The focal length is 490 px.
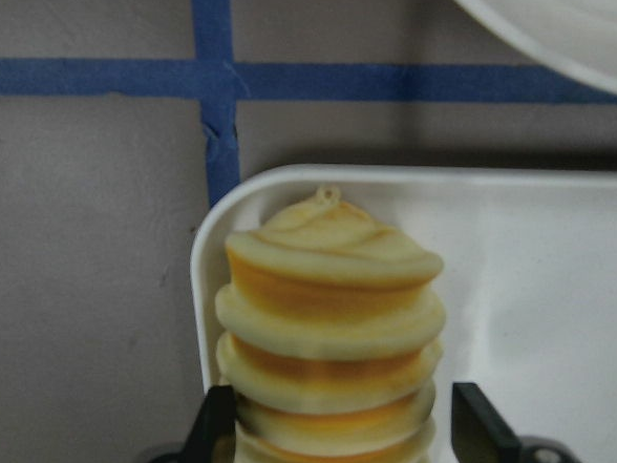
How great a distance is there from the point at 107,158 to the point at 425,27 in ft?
0.314

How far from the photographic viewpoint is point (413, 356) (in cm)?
13.0

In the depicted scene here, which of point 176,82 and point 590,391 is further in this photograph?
point 590,391

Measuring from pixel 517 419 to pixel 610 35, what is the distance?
0.137 m

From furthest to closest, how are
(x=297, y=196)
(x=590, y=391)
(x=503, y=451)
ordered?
1. (x=590, y=391)
2. (x=297, y=196)
3. (x=503, y=451)

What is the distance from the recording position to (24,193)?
0.148m

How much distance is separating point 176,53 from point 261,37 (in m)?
0.023

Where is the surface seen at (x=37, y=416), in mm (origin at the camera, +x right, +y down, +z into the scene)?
(-107, 73, 192)

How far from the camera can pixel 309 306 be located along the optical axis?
12.1 cm

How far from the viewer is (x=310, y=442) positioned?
0.129 meters

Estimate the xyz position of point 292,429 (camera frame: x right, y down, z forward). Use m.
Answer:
(-0.004, 0.053, 0.130)

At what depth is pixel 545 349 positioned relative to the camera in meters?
0.169

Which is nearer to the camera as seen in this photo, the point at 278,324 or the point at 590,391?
the point at 278,324

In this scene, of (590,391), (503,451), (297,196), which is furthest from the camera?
(590,391)

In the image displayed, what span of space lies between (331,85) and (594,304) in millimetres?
112

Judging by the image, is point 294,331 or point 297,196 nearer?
point 294,331

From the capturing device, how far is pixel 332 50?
12.8 centimetres

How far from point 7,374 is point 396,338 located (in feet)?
0.490

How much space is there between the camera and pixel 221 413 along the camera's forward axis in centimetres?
13.3

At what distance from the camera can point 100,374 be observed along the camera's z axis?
0.181 metres

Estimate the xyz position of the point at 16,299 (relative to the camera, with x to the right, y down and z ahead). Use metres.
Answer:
(-0.100, 0.023, 0.166)

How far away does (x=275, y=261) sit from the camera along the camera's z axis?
4.70 inches
